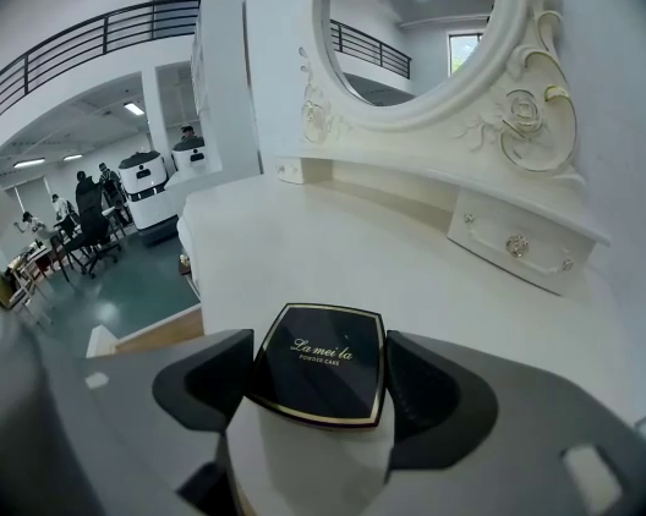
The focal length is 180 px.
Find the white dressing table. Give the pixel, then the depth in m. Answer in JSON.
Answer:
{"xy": [332, 243], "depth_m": 0.248}

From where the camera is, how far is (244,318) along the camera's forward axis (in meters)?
0.160

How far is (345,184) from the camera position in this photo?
18.60 inches

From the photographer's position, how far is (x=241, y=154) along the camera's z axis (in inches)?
39.34

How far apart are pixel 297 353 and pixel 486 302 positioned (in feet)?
0.602

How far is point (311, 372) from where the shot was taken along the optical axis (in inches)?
3.77

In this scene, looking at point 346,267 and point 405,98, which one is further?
point 405,98

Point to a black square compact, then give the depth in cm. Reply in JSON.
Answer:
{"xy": [322, 366], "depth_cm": 9.8}

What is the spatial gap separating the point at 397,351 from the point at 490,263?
204mm

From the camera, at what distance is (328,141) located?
0.483m

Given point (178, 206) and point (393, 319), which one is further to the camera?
point (178, 206)

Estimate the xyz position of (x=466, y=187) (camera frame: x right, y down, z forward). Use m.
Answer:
(0.175, -0.083, 0.183)

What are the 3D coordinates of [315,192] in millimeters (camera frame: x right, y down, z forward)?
(-19, -159, 430)

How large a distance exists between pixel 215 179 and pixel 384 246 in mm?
1139

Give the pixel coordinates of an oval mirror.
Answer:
[419, 11]

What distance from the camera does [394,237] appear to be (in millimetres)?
249

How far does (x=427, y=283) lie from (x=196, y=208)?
0.537 meters

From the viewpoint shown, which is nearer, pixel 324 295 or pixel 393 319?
pixel 393 319

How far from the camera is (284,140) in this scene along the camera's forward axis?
0.718 meters

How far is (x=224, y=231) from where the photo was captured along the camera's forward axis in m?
0.303
